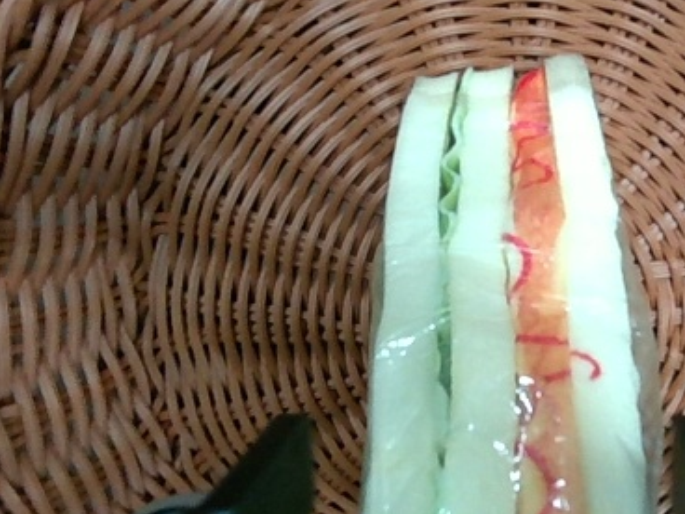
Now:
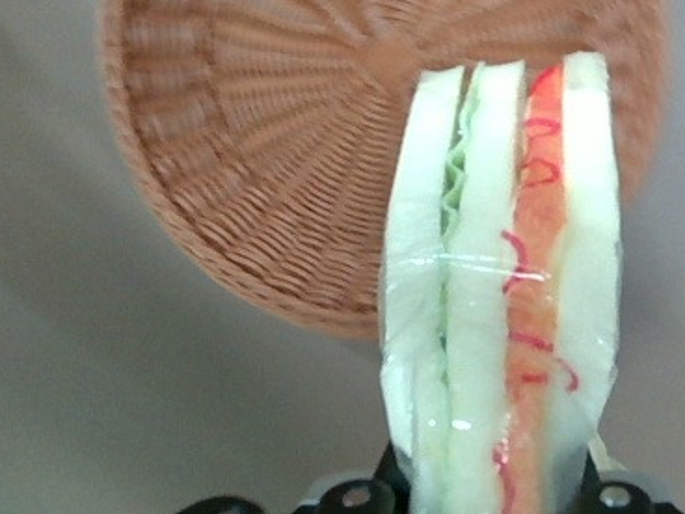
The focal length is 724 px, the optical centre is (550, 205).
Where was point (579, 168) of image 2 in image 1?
moved
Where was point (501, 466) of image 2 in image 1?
moved
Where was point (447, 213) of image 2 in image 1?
moved
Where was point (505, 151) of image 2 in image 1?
moved
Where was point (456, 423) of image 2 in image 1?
moved
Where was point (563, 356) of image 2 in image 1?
moved
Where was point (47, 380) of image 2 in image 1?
out of view
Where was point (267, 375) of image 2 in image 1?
out of view
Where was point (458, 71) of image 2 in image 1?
moved
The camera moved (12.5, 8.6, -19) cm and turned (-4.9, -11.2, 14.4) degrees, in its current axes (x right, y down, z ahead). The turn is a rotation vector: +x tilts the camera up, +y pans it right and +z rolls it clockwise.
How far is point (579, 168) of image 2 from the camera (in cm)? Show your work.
Same point in image 1: it moved, so can't triangulate
Depth ≈ 14.8 cm
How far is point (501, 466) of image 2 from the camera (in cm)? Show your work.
Same point in image 1: it moved, so can't triangulate
Depth ≈ 12.2 cm
